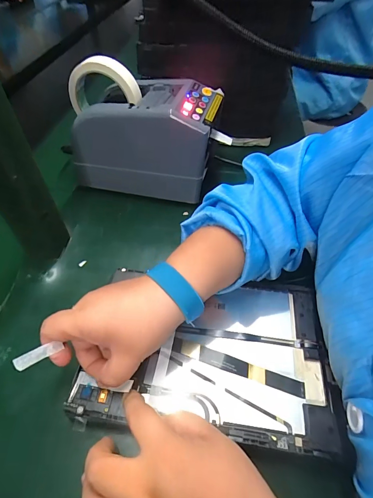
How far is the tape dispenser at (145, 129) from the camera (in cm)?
42.7
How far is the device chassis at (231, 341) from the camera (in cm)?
28.6
